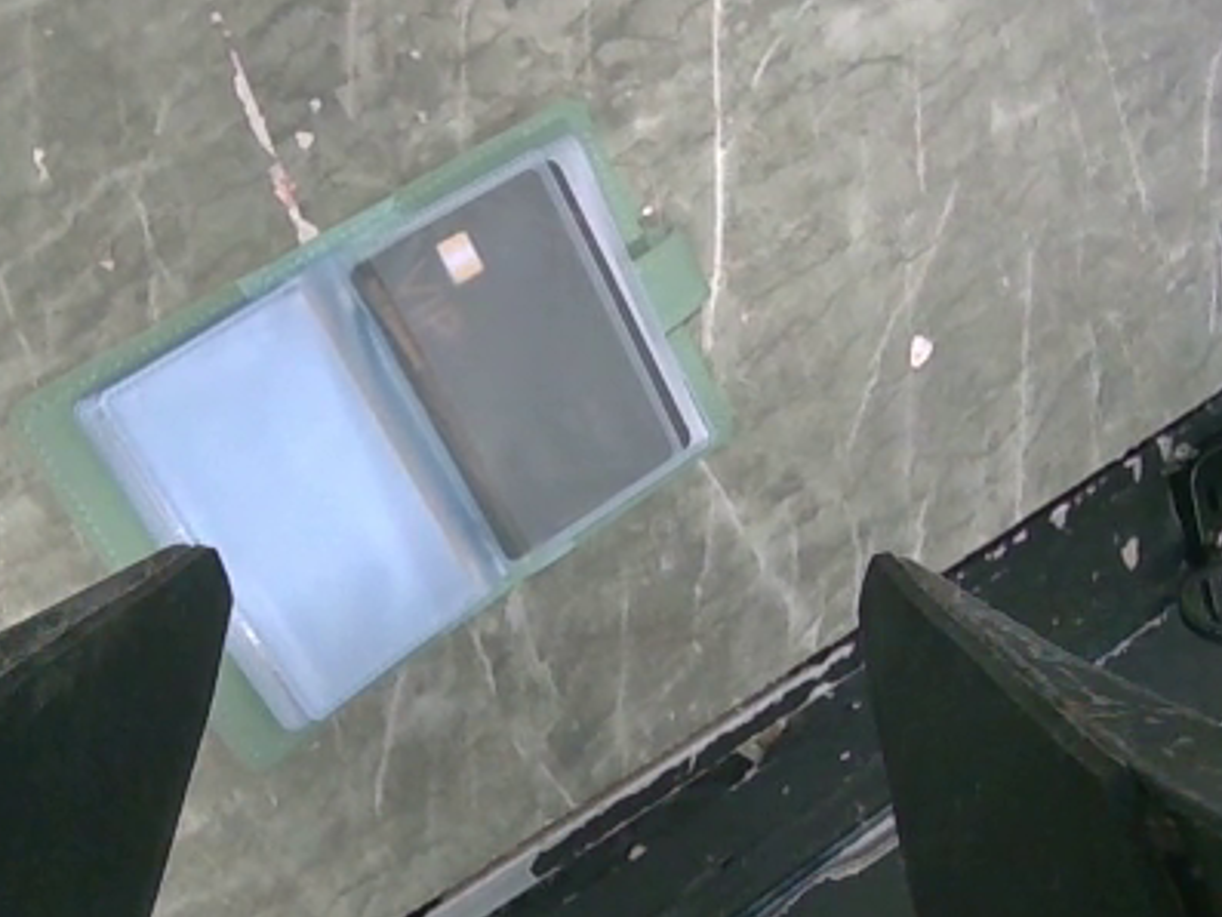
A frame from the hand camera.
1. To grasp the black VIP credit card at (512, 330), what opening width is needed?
about 6.0 centimeters
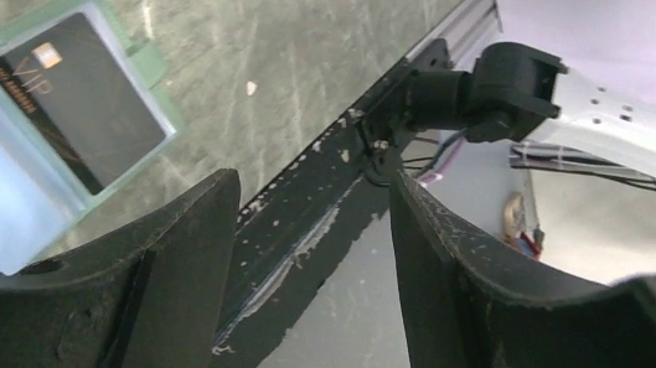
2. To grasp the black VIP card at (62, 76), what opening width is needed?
about 5.2 centimeters
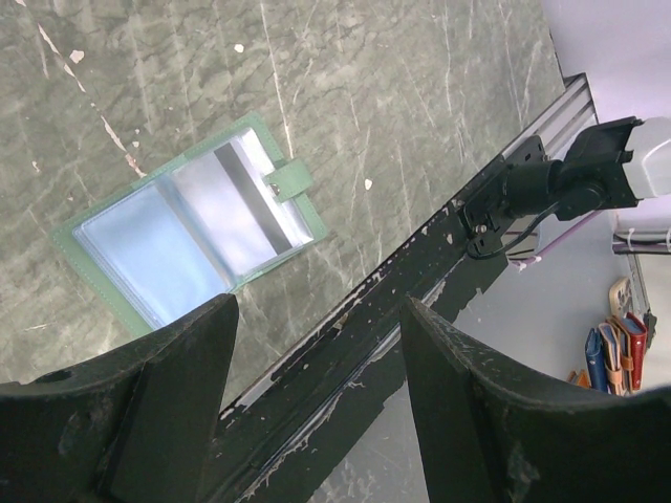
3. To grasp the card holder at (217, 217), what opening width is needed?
about 9.8 centimeters
